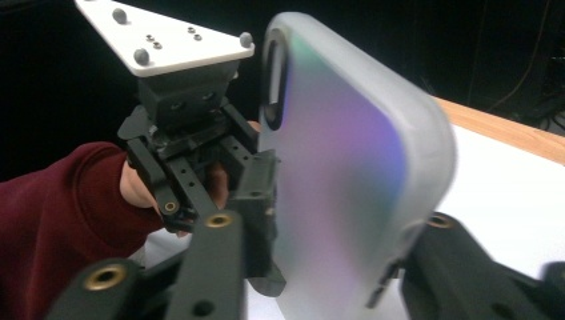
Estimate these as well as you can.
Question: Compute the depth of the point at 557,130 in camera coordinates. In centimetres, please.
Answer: 137.3 centimetres

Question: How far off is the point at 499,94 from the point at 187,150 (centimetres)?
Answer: 158.3 centimetres

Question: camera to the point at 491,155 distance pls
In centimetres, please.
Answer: 38.9 centimetres

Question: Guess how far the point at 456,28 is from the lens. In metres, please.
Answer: 1.294 metres

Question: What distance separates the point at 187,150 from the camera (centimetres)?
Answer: 18.1 centimetres

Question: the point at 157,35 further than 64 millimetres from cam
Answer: yep

